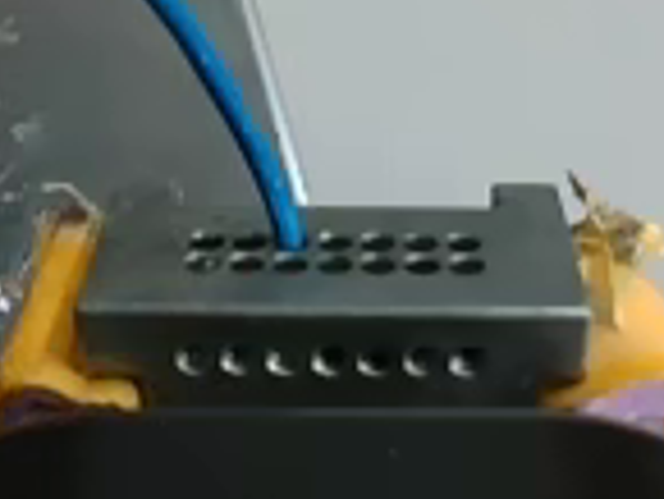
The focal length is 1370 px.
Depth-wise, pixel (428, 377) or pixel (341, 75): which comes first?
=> pixel (428, 377)
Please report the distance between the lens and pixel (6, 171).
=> ~11.0 inches
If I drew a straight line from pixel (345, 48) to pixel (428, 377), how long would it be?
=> ~7.1 inches
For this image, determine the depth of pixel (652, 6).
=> ~11.5 inches
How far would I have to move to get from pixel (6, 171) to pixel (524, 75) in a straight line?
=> ~4.3 inches
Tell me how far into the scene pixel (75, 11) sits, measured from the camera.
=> ~10.9 inches
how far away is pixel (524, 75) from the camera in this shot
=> ~11.5 inches
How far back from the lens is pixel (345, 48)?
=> ~11.3 inches
